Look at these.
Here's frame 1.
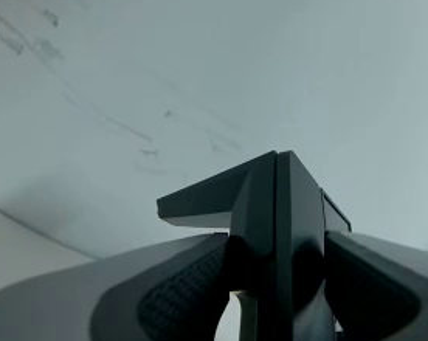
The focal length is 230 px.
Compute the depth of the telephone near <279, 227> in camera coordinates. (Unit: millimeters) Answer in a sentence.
The depth is 104 mm.

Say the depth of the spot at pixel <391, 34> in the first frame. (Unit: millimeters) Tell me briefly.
256 mm from the camera.

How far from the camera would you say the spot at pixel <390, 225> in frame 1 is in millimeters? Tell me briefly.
Depth: 566 mm.

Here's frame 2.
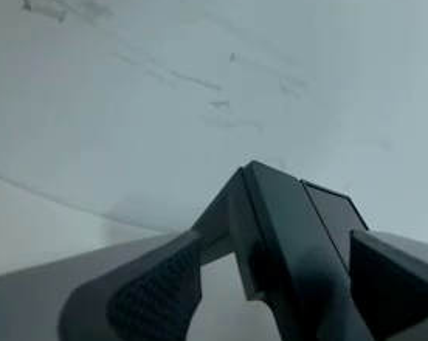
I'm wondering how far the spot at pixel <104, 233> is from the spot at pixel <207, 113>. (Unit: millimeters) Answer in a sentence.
I'd say 132 mm.

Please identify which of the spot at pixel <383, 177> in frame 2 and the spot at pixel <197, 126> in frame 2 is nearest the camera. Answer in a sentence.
The spot at pixel <197, 126> in frame 2 sits closer.

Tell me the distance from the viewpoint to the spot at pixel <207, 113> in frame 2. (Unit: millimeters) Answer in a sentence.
The camera is 186 mm from the spot at pixel <207, 113> in frame 2.

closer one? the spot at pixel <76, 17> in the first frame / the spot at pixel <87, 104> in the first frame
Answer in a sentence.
The spot at pixel <76, 17> in the first frame sits closer.

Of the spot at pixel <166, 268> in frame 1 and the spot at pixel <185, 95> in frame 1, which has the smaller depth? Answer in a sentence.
I'd say the spot at pixel <166, 268> in frame 1.

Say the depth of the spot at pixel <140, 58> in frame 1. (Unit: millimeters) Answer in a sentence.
It's 174 mm away.

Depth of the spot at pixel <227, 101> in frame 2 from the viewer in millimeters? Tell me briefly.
187 mm, roughly.

